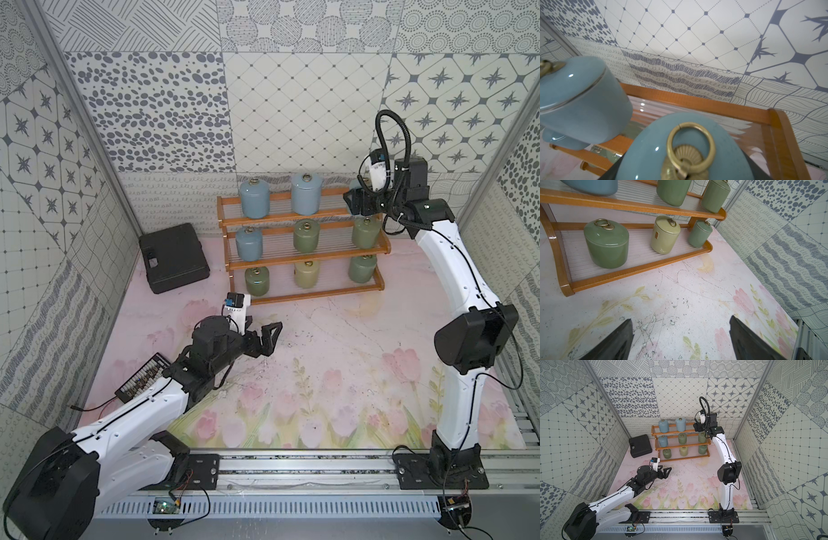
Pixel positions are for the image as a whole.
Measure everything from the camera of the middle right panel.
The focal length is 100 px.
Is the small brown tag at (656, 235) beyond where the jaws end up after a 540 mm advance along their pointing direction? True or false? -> False.
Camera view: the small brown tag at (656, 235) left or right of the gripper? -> Pretty sure it's left.
